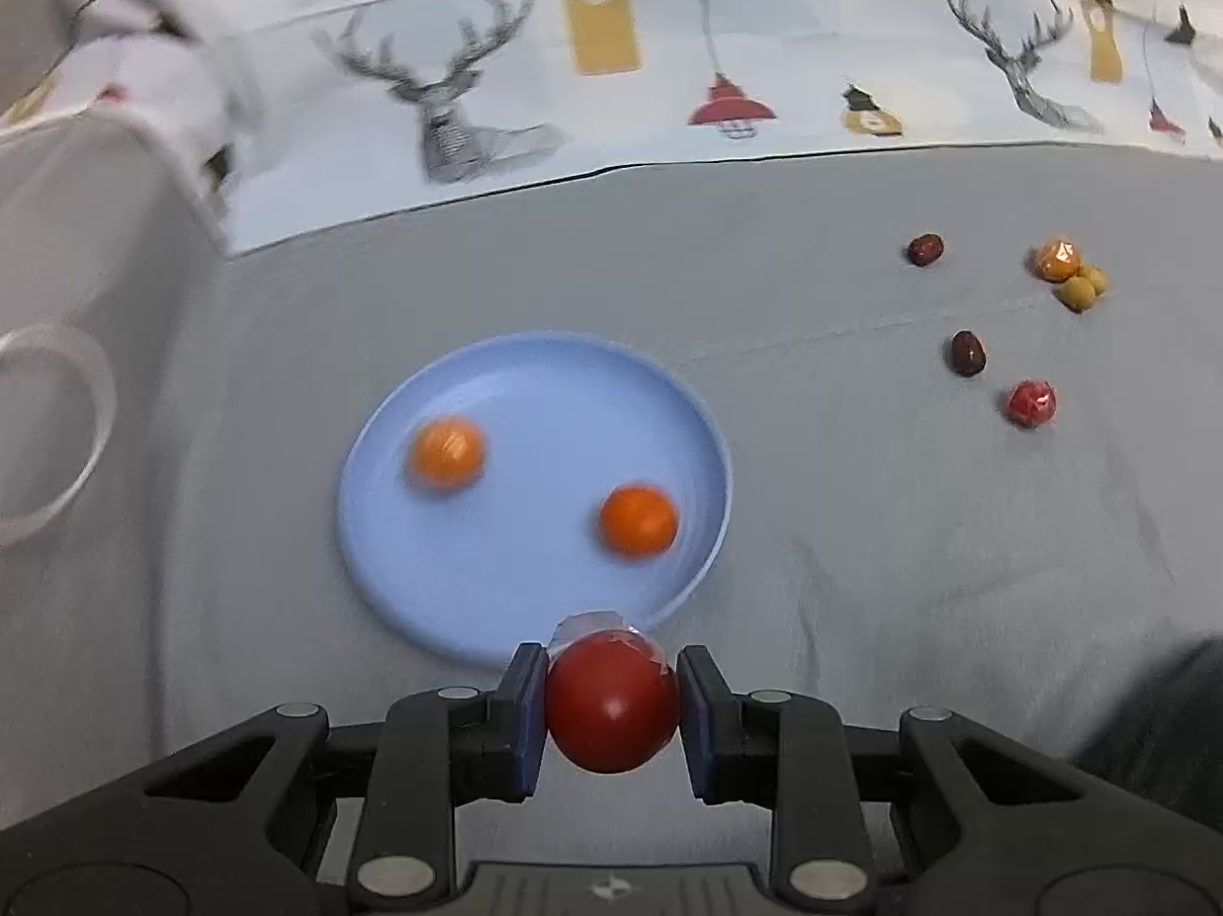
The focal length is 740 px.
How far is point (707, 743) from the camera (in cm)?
10.1
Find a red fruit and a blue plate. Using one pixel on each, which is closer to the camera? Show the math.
Red fruit: pixel (608, 692), depth ≈ 12.3 cm
Blue plate: pixel (477, 572), depth ≈ 36.6 cm
Compare the depths: 12.3 < 36.6
Closer: red fruit
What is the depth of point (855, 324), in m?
0.471
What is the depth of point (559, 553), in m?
0.373
